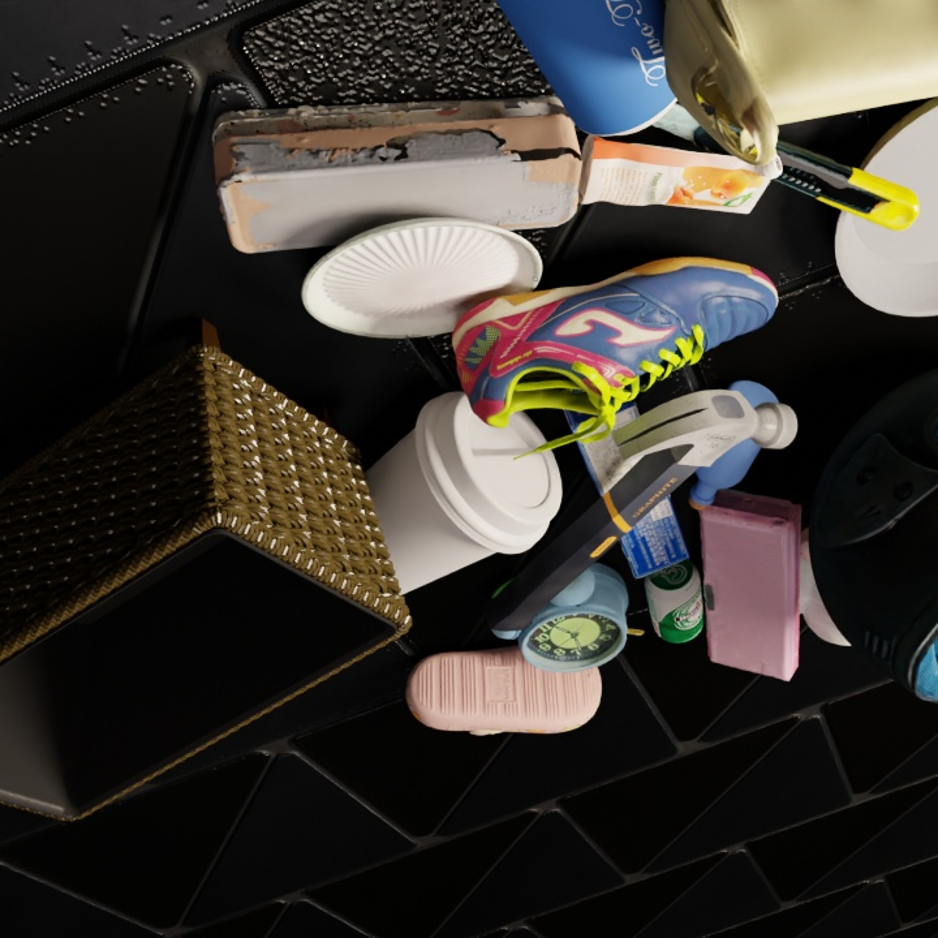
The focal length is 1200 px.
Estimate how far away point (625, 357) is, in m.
0.802
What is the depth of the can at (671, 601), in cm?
116.0
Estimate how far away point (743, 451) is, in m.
0.985
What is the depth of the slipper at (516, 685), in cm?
119.9
